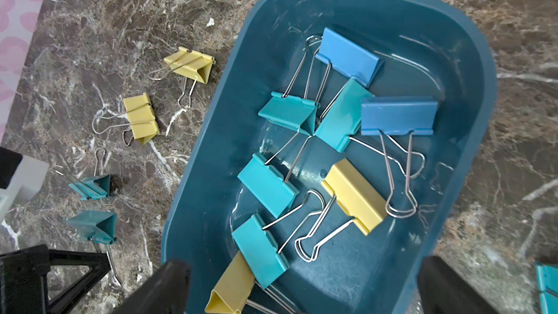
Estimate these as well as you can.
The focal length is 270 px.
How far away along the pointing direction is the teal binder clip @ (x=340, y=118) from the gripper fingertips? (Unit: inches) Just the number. 5.1
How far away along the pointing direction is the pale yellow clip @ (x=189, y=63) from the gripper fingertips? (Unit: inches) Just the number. 8.3
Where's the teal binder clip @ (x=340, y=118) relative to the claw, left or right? right
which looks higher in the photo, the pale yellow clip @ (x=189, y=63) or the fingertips the pale yellow clip @ (x=189, y=63)
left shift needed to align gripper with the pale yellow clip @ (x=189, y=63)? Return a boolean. true
